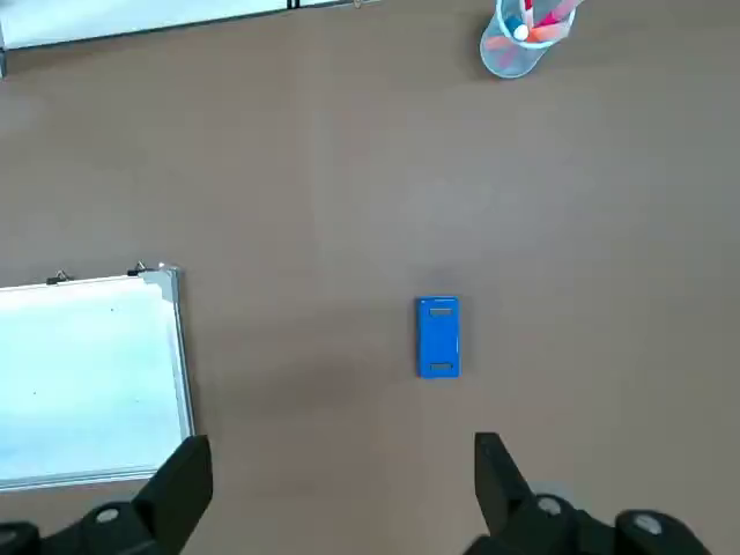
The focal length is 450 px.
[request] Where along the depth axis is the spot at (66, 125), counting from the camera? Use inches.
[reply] 24.6
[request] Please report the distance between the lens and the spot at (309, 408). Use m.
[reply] 0.635
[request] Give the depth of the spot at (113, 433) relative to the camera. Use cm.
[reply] 64.5
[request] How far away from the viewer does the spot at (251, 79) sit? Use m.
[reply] 0.611
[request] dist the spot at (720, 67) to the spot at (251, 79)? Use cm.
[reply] 62.4
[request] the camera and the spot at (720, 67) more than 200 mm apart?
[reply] yes
